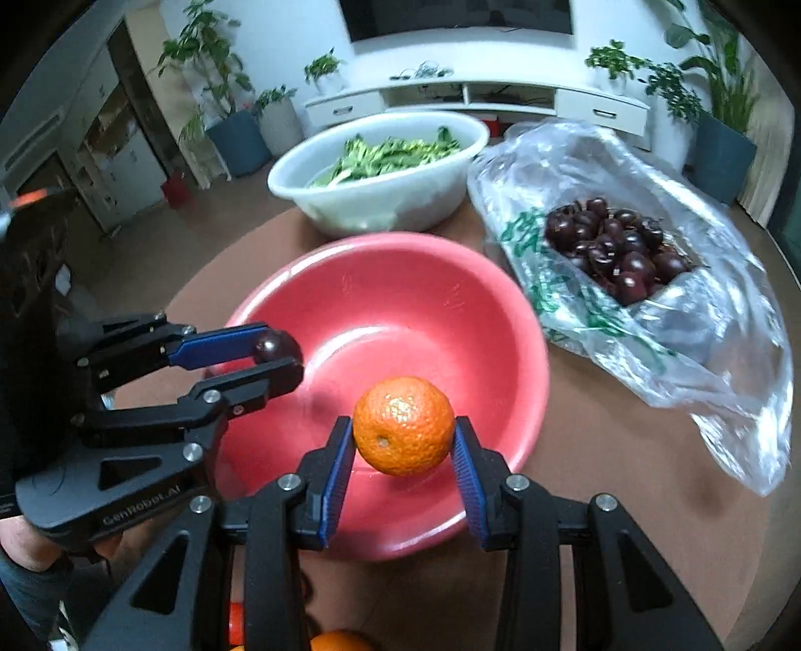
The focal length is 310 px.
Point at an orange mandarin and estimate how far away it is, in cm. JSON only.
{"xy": [403, 426], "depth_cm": 10.1}
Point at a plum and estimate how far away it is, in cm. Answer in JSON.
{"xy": [276, 347], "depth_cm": 14.0}
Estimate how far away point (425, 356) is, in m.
0.206
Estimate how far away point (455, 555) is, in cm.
13.7
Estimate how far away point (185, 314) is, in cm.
30.3
